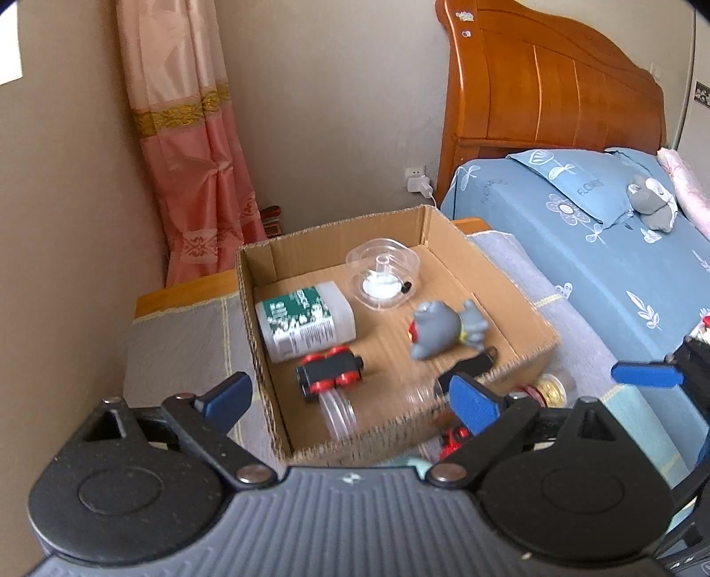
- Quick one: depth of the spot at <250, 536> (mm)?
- 39 millimeters
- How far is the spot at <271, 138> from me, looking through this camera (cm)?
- 94.3 centimeters
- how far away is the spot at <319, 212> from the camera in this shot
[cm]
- 118.7 centimeters
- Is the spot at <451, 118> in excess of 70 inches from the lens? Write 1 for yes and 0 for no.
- 0
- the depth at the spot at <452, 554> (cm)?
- 3.6 centimeters
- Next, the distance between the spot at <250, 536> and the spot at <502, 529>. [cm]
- 4.1 centimeters
